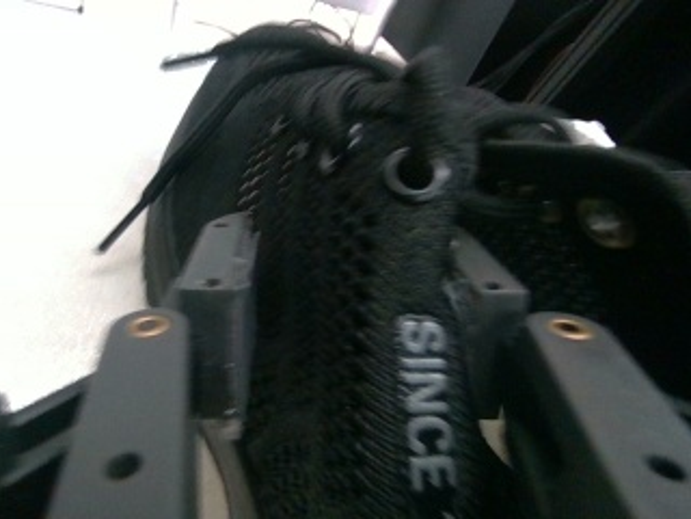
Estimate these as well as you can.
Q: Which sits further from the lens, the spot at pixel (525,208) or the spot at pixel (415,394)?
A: spot at pixel (525,208)
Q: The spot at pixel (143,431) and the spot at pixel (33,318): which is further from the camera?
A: spot at pixel (33,318)
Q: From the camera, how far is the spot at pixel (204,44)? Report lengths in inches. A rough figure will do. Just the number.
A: 22
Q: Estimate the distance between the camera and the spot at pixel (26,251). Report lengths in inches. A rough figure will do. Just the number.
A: 13
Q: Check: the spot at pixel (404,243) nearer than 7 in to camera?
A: Yep
